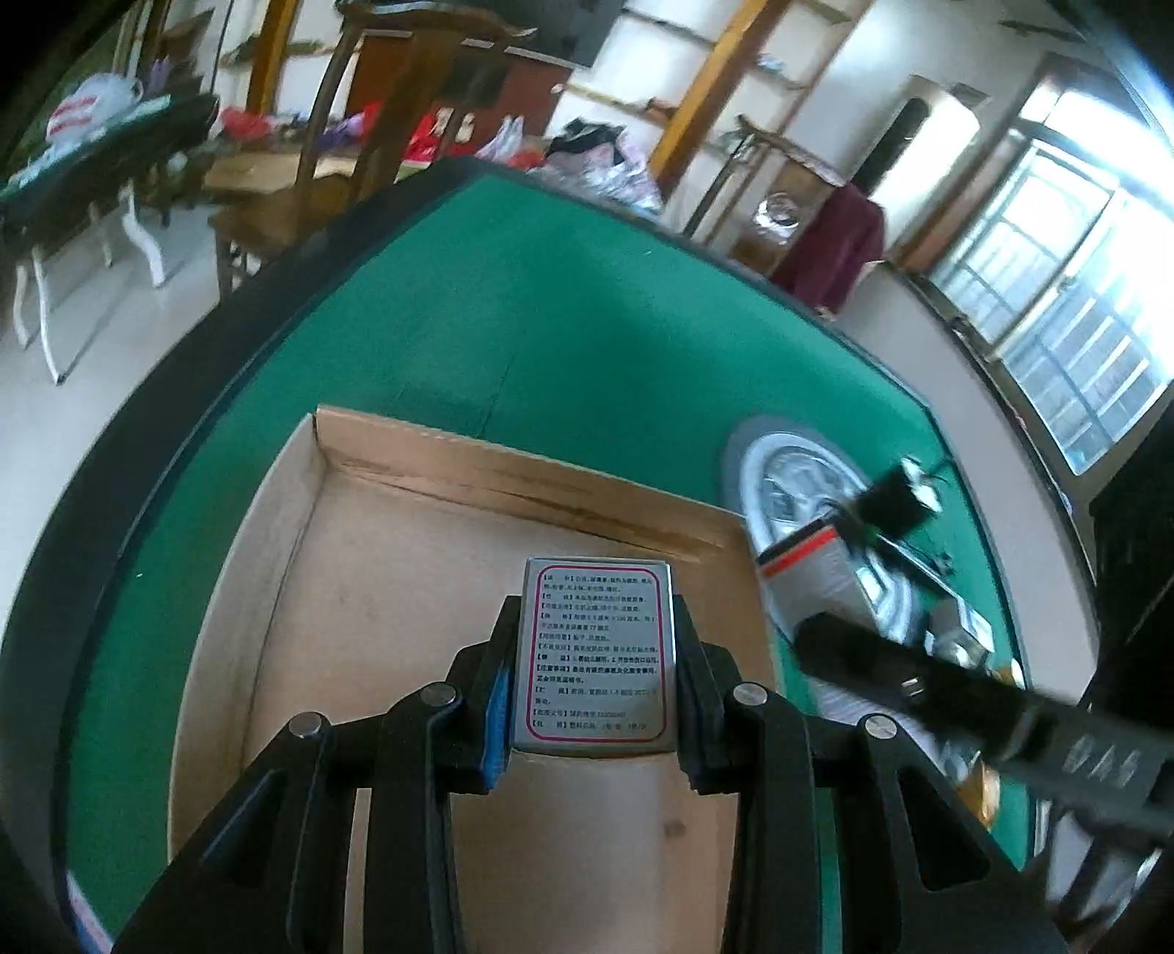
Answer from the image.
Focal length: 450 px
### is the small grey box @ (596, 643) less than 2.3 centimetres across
nope

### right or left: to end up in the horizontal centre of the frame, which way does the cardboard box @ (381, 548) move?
right

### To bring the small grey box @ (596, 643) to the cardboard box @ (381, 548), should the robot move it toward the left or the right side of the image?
left

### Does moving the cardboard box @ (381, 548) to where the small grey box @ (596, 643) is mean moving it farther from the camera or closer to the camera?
closer

